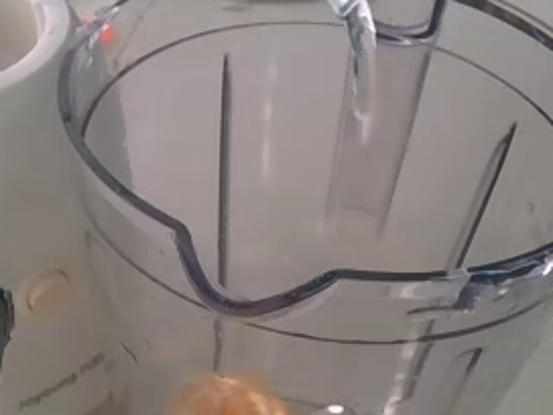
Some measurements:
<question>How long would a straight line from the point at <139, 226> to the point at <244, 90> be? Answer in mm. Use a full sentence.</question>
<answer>The 3D distance between the point at <139, 226> and the point at <244, 90> comes to 110 mm.</answer>
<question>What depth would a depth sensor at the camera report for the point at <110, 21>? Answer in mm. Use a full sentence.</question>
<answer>The point at <110, 21> is at a depth of 202 mm.</answer>
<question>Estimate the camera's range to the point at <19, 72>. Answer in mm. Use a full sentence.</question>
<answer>From where the picture was taken, the point at <19, 72> is about 227 mm away.</answer>
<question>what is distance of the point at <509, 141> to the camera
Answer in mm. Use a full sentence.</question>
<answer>The distance between the lens and the point at <509, 141> is 219 mm.</answer>
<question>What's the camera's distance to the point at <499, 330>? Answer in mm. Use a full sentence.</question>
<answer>In this image, the depth of the point at <499, 330> is roughly 154 mm.</answer>
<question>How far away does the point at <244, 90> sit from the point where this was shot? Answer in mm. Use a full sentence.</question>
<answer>The picture puts the point at <244, 90> at a depth of 246 mm.</answer>
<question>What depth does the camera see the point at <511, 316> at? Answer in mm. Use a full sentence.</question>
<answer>The camera is separated from the point at <511, 316> by 152 mm.</answer>
